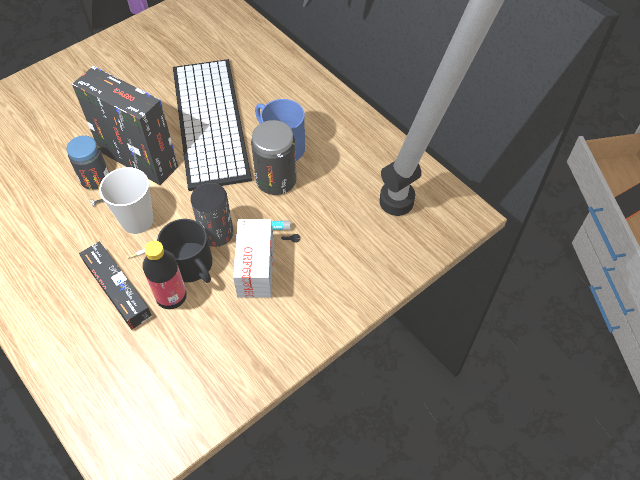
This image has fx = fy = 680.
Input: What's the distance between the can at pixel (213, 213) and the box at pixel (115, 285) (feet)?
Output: The distance is about 0.7 feet.
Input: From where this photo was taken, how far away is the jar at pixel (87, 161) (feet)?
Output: 4.3 feet or so.
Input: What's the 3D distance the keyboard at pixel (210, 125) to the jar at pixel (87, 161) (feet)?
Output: ~0.9 feet
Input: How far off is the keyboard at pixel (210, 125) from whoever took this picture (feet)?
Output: Roughly 4.8 feet.
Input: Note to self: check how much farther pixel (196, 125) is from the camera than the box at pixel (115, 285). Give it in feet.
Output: It's 0.8 feet farther away.
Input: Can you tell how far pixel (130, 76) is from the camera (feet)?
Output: Roughly 5.2 feet from the viewpoint.
